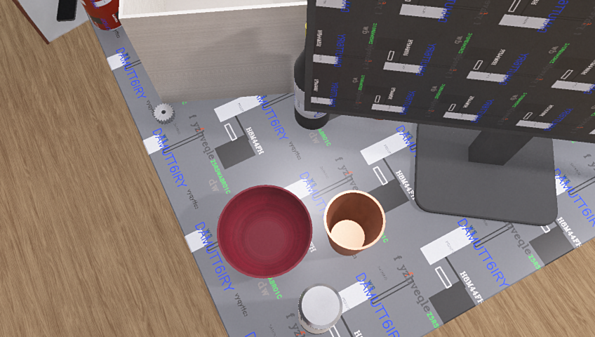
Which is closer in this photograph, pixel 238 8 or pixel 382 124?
pixel 238 8

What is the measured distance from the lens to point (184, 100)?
81.9 cm

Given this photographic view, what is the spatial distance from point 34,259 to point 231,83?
3.607 feet

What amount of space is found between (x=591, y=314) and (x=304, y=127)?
119.3 centimetres

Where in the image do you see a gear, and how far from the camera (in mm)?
(164, 114), 799 mm

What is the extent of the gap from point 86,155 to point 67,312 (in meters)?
0.511

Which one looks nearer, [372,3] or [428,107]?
[372,3]

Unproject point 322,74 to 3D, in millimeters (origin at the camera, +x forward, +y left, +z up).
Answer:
(574, -30, 112)

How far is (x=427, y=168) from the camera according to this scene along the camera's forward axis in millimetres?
768

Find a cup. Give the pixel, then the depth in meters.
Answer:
[353,222], 0.741 meters

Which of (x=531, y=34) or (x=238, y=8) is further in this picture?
(x=238, y=8)

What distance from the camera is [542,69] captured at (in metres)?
0.512

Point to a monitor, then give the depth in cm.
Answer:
[465, 85], 55.8 cm

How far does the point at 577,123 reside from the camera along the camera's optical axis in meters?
0.605

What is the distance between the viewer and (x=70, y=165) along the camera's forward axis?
1623mm

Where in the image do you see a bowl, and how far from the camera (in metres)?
[264,231], 0.736 metres

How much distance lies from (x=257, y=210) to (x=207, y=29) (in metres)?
0.275

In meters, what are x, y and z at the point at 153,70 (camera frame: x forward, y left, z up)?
(0.731, 0.218, 0.148)

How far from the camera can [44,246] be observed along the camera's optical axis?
1521 mm

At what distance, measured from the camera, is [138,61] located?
0.854 meters

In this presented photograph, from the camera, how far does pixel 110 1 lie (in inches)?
32.22
